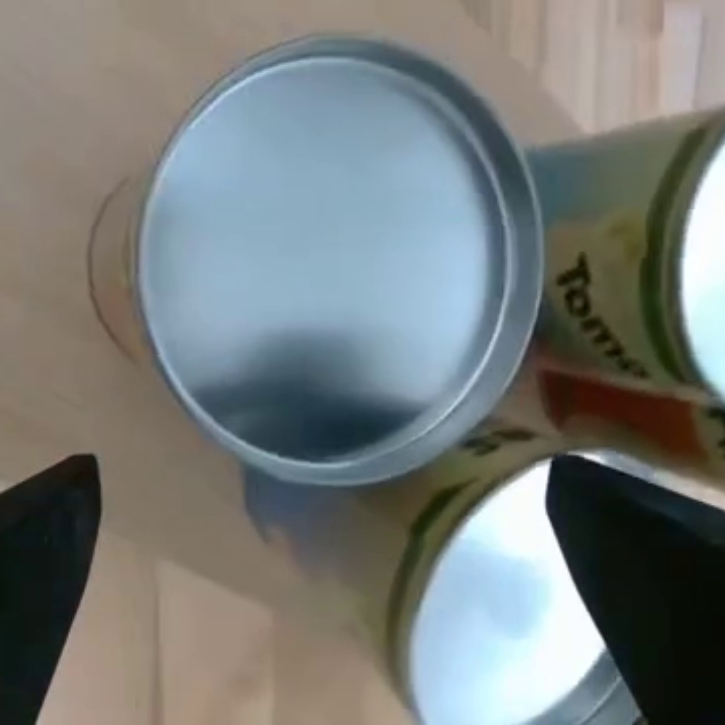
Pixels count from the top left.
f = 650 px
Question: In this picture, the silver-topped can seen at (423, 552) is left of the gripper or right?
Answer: Right

